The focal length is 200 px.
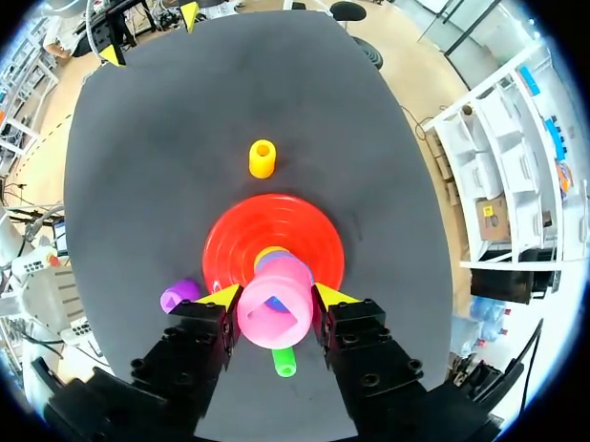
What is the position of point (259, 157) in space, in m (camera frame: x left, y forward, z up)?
(0.036, 0.197, 0.065)

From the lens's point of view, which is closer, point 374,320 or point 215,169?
point 374,320

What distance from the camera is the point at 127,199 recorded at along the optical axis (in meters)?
0.216

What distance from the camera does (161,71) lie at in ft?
0.769

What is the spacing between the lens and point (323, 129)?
0.869 ft

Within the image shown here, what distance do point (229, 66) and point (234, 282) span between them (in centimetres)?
33.4

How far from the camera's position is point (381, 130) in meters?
0.279

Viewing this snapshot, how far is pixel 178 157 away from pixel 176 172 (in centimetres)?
2.1

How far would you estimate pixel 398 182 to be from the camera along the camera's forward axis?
0.275 metres

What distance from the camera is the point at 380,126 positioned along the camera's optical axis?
28.0 centimetres

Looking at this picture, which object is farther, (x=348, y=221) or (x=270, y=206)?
(x=348, y=221)

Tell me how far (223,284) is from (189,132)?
0.689ft

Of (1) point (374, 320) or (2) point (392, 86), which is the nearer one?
(1) point (374, 320)

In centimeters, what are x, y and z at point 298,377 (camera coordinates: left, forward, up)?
(-0.8, 22.9, -22.8)

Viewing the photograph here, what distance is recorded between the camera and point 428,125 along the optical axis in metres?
1.114

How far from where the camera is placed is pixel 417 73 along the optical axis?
124.9 centimetres

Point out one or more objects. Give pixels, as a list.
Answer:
- pink cylinder (273, 311)

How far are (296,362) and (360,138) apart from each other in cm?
33.5
